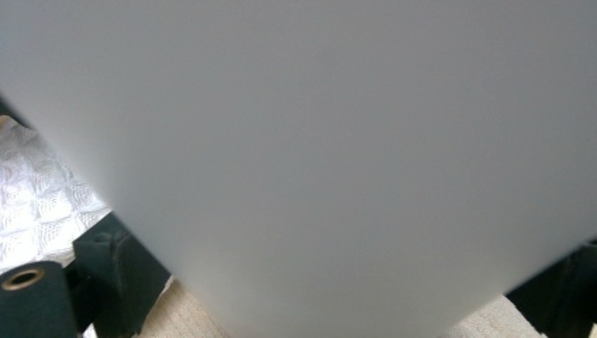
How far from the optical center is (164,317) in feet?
0.314
